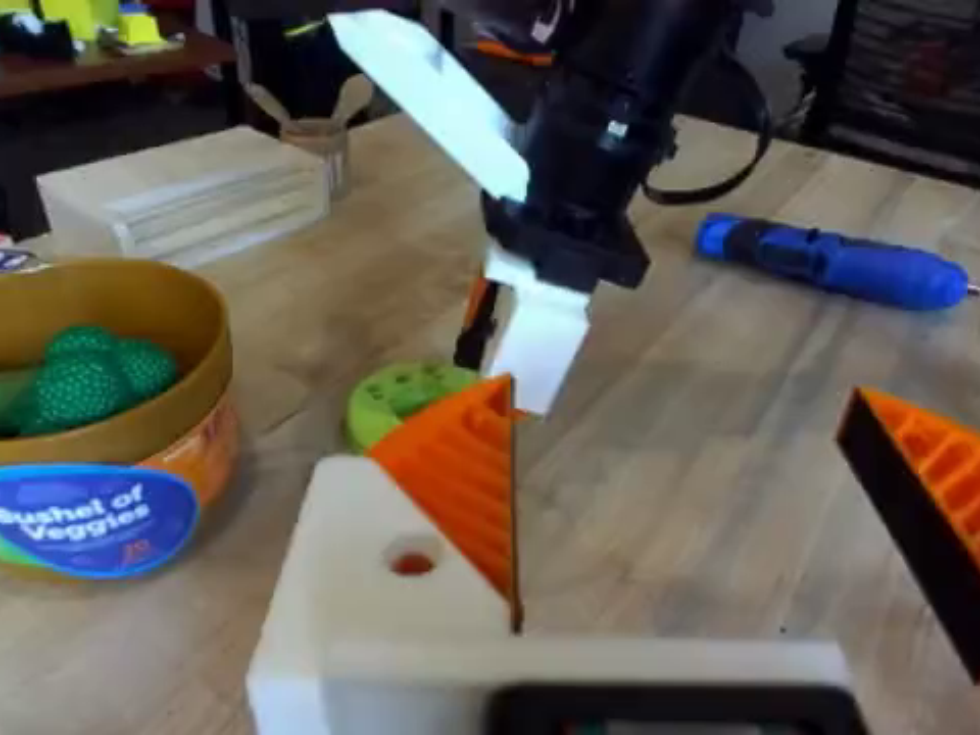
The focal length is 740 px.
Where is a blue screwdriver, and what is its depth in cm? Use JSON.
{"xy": [899, 276], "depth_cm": 56.7}
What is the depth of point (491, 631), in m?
0.10
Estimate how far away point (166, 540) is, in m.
0.33
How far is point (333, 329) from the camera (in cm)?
51.2
